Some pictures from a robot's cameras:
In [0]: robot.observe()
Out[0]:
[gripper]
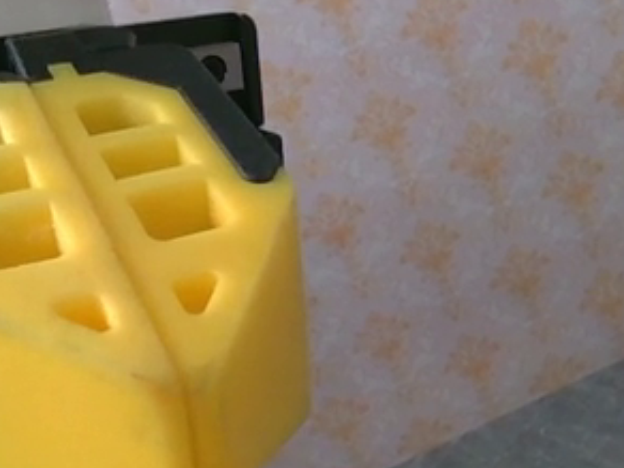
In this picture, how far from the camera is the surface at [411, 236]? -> 772mm.
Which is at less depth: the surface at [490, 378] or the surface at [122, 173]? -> The surface at [122, 173].
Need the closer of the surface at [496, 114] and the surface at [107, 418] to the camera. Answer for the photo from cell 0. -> The surface at [107, 418].
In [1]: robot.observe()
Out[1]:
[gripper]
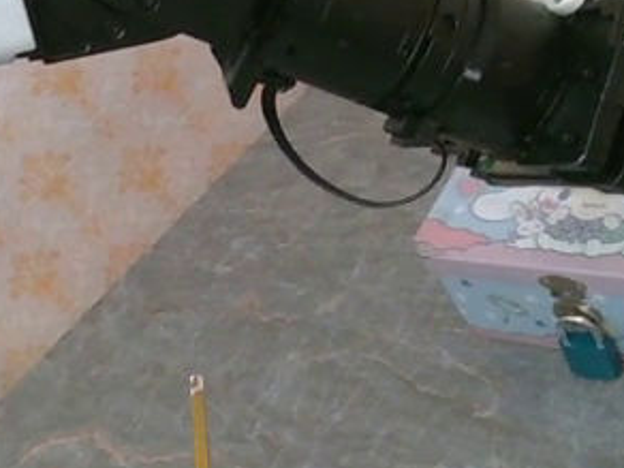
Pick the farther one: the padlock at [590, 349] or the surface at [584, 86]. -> The padlock at [590, 349].
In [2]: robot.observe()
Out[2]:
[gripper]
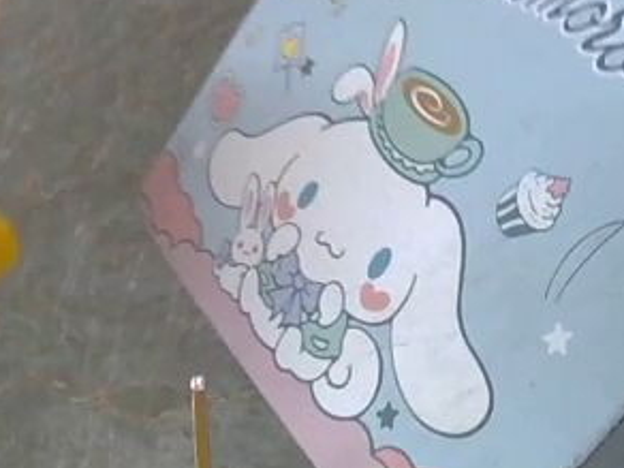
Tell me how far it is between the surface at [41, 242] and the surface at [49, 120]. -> 87mm.
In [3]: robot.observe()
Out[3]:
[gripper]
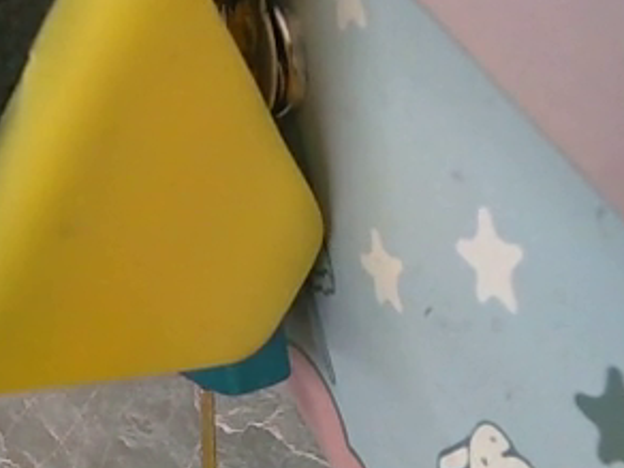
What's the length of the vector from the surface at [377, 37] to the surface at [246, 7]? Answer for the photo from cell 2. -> 199mm.
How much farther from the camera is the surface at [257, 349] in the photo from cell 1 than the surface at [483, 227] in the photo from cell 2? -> 396mm.
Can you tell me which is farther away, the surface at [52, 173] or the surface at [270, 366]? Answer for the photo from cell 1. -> The surface at [52, 173].
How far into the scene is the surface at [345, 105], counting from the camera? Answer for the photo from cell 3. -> 73mm.
